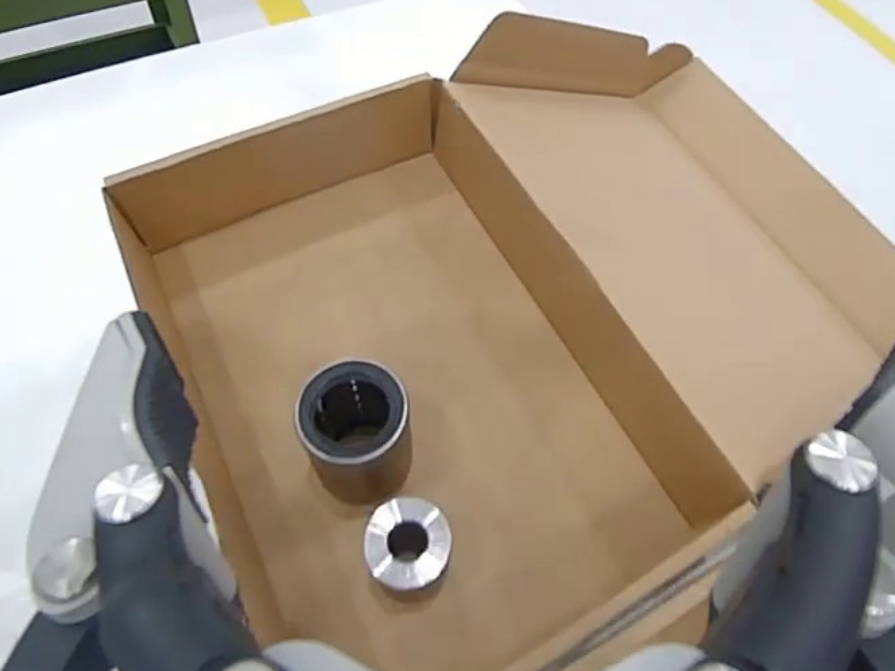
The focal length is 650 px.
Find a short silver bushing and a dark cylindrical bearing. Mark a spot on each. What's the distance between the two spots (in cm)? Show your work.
Short silver bushing: pixel (406, 546), depth ~ 28.9 cm
Dark cylindrical bearing: pixel (352, 412), depth ~ 31.6 cm
Difference in the image plane ~ 6.3 cm
Depth difference = 31.6 - 28.9 = 2.7 cm
Distance = sqrt(difference in the image plane**2 + depth difference**2) = sqrt(6.3**2 + 2.7**2) = 6.9 cm
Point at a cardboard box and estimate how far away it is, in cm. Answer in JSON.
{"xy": [616, 298], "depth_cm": 33.7}
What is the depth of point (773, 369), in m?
0.350
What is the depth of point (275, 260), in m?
0.407
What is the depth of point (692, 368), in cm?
32.2
